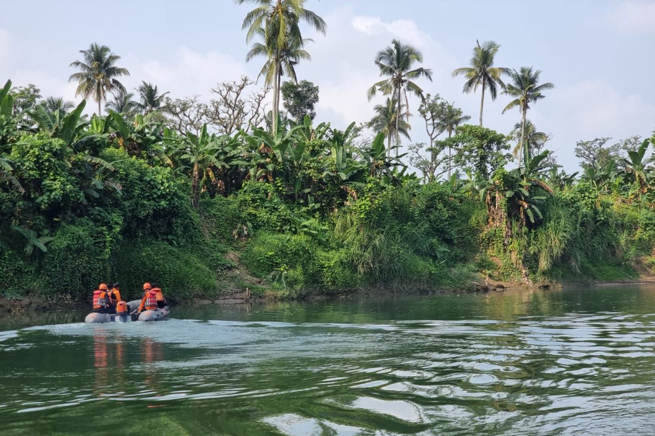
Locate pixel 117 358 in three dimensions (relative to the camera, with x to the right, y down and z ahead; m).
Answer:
(-3.47, 2.33, 10.97)

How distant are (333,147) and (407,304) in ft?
30.9

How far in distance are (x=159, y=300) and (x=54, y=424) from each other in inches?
419

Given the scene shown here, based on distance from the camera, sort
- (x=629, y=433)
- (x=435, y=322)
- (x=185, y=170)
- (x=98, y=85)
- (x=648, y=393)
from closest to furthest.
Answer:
(x=629, y=433) → (x=648, y=393) → (x=435, y=322) → (x=185, y=170) → (x=98, y=85)

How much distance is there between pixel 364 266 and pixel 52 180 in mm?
12371

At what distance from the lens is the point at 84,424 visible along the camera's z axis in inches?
261

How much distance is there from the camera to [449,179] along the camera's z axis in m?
34.3

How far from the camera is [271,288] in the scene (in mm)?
24719

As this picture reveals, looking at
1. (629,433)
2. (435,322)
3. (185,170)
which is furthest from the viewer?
(185,170)

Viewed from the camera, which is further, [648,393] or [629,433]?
[648,393]

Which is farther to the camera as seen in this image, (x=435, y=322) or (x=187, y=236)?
(x=187, y=236)

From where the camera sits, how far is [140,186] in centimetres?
2283

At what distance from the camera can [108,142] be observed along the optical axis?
940 inches

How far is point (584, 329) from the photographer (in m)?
13.9

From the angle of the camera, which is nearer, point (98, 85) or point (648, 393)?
point (648, 393)

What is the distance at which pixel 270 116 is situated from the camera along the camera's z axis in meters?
42.5

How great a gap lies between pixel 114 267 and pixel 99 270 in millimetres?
1673

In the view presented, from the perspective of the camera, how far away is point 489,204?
107ft

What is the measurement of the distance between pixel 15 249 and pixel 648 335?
683 inches

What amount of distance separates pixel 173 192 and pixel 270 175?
223 inches

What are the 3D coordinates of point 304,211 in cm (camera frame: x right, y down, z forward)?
(-96, -29, 2825)

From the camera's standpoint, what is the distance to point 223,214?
2736cm

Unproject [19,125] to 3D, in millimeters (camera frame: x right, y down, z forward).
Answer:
(-10038, -3019, 21656)
